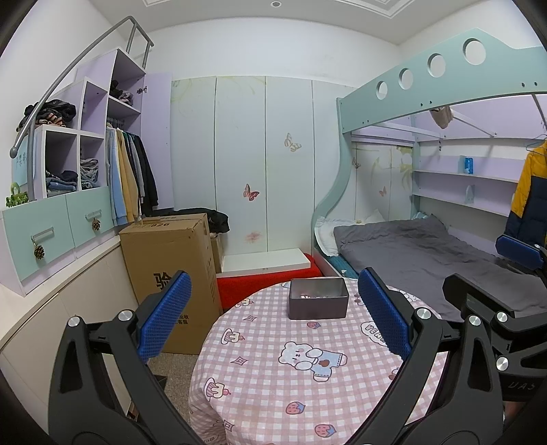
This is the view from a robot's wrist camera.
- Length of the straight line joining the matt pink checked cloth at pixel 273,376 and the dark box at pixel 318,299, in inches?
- 8.2in
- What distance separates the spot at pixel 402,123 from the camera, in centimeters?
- 170.6cm
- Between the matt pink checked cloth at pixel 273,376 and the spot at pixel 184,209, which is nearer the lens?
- the matt pink checked cloth at pixel 273,376
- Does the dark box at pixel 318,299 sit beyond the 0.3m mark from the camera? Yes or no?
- yes
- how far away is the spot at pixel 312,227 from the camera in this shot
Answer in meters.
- 1.735m
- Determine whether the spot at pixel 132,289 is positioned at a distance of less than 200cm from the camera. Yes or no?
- yes
